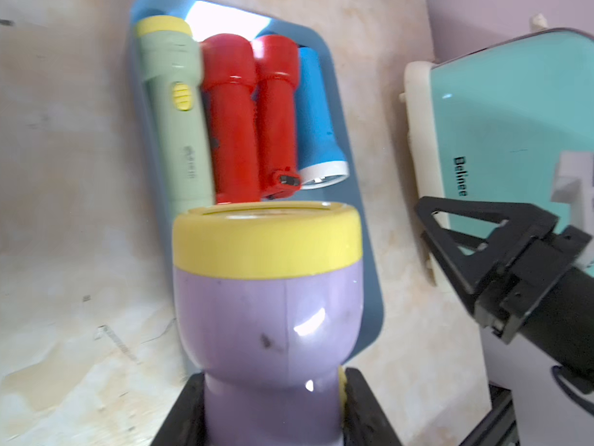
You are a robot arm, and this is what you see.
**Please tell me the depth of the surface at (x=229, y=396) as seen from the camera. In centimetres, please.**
About 7.1 centimetres.

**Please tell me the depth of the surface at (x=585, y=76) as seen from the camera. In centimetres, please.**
About 33.0 centimetres.

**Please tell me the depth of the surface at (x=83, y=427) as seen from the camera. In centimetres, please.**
About 18.0 centimetres.

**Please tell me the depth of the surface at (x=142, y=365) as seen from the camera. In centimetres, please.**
About 20.4 centimetres.

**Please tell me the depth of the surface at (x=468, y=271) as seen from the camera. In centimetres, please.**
About 23.9 centimetres.

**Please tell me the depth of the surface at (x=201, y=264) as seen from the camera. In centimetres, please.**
About 6.6 centimetres.

